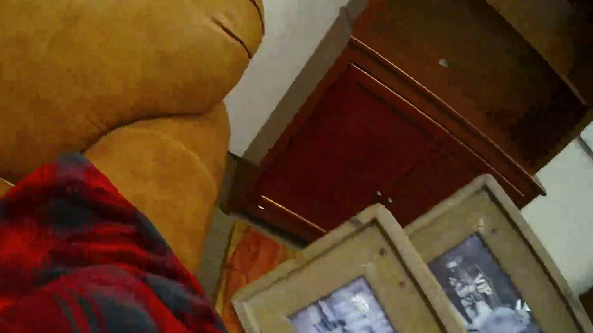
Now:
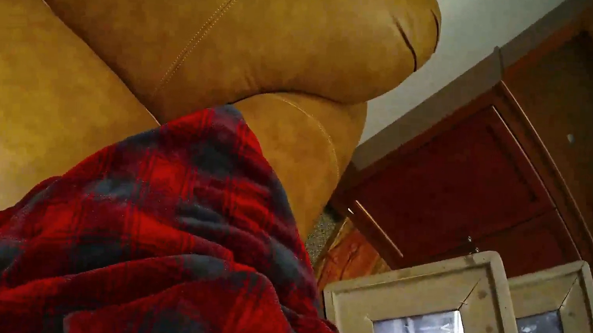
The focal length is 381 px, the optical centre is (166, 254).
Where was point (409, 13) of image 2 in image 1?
[225, 6]
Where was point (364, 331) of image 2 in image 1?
[284, 329]
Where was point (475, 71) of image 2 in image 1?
[328, 37]
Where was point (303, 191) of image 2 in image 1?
[181, 213]
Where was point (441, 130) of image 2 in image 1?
[312, 104]
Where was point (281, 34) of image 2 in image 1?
[107, 69]
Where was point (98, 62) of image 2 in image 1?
out of view
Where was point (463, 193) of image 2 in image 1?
[355, 154]
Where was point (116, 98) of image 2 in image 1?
out of view
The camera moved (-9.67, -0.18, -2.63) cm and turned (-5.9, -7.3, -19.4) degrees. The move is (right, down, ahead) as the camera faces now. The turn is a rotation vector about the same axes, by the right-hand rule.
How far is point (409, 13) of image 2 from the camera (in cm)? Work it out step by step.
Same point in image 1: (225, 6)
Lens distortion: too large to triangulate
Depth by eye ≈ 55.6 cm
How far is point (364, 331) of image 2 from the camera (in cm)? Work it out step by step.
Same point in image 1: (284, 329)
Lens distortion: too large to triangulate
Depth by eye ≈ 54.5 cm
